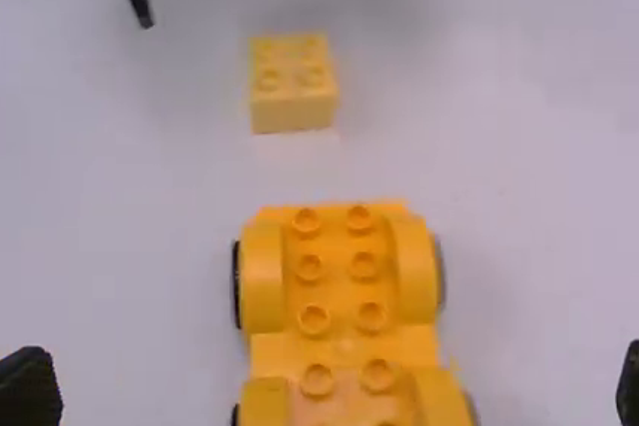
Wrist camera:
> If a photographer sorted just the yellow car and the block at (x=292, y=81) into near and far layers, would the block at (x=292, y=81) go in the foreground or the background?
The background
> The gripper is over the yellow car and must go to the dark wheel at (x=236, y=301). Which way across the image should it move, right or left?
Left
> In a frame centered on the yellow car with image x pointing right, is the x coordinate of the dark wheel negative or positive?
Negative
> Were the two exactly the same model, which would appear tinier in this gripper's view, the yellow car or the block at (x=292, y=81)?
The block
